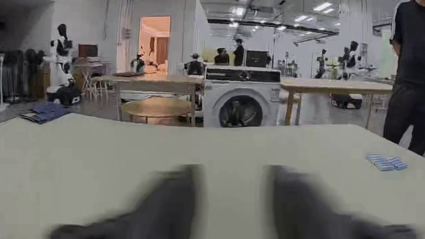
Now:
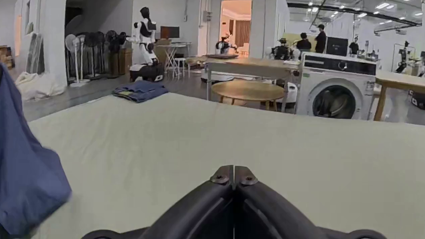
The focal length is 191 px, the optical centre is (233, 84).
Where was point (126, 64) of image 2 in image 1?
[44, 86]
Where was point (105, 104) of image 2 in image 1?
[10, 127]
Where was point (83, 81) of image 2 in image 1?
[3, 105]
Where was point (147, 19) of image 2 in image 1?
[63, 37]
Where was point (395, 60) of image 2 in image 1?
[313, 67]
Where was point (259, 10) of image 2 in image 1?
[178, 27]
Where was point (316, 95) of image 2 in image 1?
[221, 106]
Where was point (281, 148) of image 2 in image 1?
[164, 162]
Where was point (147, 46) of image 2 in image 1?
[63, 65]
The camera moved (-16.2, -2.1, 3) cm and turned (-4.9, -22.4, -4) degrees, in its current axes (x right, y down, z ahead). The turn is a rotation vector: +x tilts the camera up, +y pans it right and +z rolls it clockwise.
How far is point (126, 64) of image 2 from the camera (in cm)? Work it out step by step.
Match in image 1: (44, 86)
Lens distortion: too large to triangulate
Depth ≈ 437.5 cm
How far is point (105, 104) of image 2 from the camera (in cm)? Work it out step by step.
Match in image 1: (10, 127)
Lens distortion: too large to triangulate
Depth ≈ 81.2 cm
